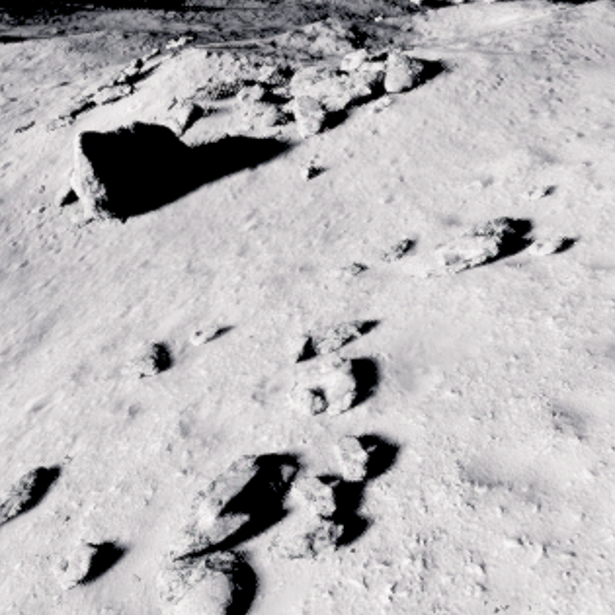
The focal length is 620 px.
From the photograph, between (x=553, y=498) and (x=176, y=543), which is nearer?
(x=553, y=498)

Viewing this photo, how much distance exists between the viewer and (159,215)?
18.0 meters

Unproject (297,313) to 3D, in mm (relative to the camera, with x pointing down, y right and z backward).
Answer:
(117, -103, -10518)

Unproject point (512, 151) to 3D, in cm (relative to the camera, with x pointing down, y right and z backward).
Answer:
(-354, 468, -1383)

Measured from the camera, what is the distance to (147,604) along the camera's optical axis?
609 centimetres

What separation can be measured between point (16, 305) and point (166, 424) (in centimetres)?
822

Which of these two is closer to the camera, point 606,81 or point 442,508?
point 442,508

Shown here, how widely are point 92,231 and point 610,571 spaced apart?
54.8ft

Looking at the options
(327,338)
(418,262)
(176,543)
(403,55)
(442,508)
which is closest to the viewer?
(442,508)

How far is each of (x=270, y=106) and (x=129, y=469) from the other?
1614 cm

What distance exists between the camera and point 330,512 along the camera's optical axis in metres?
5.98

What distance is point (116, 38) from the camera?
49.5 metres

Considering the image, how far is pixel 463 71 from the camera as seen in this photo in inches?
772

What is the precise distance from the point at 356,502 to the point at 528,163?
31.0 ft

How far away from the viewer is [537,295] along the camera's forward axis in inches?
324

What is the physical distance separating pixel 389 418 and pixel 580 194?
635 cm

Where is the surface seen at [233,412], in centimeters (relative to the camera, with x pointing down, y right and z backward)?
(141, -92, -849)

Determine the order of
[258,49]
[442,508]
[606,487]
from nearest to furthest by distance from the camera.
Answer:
[606,487] → [442,508] → [258,49]

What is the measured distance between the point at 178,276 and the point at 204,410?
558 cm

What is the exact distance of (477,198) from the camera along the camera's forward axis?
1234 centimetres

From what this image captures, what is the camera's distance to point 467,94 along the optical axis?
709 inches

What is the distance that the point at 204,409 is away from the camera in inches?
349
